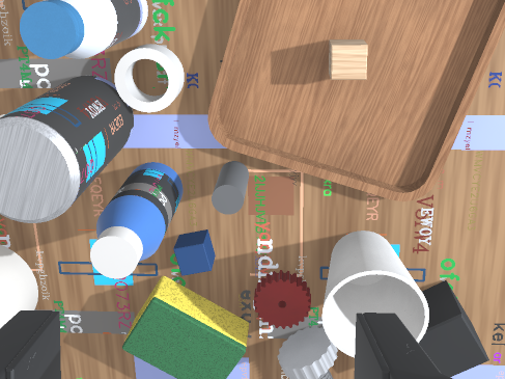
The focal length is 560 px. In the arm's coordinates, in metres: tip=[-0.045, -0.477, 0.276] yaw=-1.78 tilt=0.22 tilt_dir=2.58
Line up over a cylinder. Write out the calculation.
Cylinder: pixel (230, 188)
Going straight down, the gripper lands at: (263, 97)
Error right in the image ~ -0.020 m
Error up in the image ~ -0.056 m
Image right, in the arm's axes = (cos(yaw), sin(yaw)) = (cos(-1.78), sin(-1.78)) = (-0.208, -0.978)
Image up, in the arm's axes = (-sin(yaw), cos(yaw)) = (0.978, -0.208)
Move = error right * image right + error up * image up = -0.020 * (-0.208, -0.978) + (-0.056) * (0.978, -0.208) = (-0.051, 0.031) m
Target = tip + move = (-0.045, -0.477) + (-0.051, 0.031) = (-0.096, -0.446) m
Length of the move = sqrt((-0.051)**2 + 0.031**2) = 0.060 m
Already lined up (within 0.02 m)? 0.060 >= 0.02, so no
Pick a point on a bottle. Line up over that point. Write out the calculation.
Bottle: pixel (136, 219)
Going straight down, the gripper lands at: (263, 97)
Error right in the image ~ -0.077 m
Error up in the image ~ -0.064 m
Image right, in the arm's axes = (cos(yaw), sin(yaw)) = (cos(-1.78), sin(-1.78)) = (-0.208, -0.978)
Image up, in the arm's axes = (-sin(yaw), cos(yaw)) = (0.978, -0.208)
Move = error right * image right + error up * image up = -0.077 * (-0.208, -0.978) + (-0.064) * (0.978, -0.208) = (-0.047, 0.089) m
Target = tip + move = (-0.045, -0.477) + (-0.047, 0.089) = (-0.092, -0.388) m
Length of the move = sqrt((-0.047)**2 + 0.089**2) = 0.101 m
Already lined up (within 0.02 m)? 0.101 >= 0.02, so no
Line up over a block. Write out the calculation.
Block: pixel (347, 59)
Going straight down, the gripper lands at: (263, 97)
Error right in the image ~ 0.058 m
Error up in the image ~ 0.035 m
Image right, in the arm's axes = (cos(yaw), sin(yaw)) = (cos(-1.78), sin(-1.78)) = (-0.208, -0.978)
Image up, in the arm's axes = (-sin(yaw), cos(yaw)) = (0.978, -0.208)
Move = error right * image right + error up * image up = 0.058 * (-0.208, -0.978) + 0.035 * (0.978, -0.208) = (0.022, -0.064) m
Target = tip + move = (-0.045, -0.477) + (0.022, -0.064) = (-0.023, -0.541) m
Length of the move = sqrt(0.022**2 + (-0.064)**2) = 0.068 m
Already lined up (within 0.02 m)? 0.068 >= 0.02, so no
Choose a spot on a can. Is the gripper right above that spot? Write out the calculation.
Can: pixel (50, 149)
Going straight down, the gripper lands at: (263, 97)
Error right in the image ~ -0.114 m
Error up in the image ~ -0.004 m
Image right, in the arm's axes = (cos(yaw), sin(yaw)) = (cos(-1.78), sin(-1.78)) = (-0.208, -0.978)
Image up, in the arm's axes = (-sin(yaw), cos(yaw)) = (0.978, -0.208)
Move = error right * image right + error up * image up = -0.114 * (-0.208, -0.978) + (-0.004) * (0.978, -0.208) = (0.020, 0.112) m
Target = tip + move = (-0.045, -0.477) + (0.020, 0.112) = (-0.025, -0.365) m
Length of the move = sqrt(0.020**2 + 0.112**2) = 0.114 m
Lined up (within 0.02 m)? 0.114 >= 0.02, so no
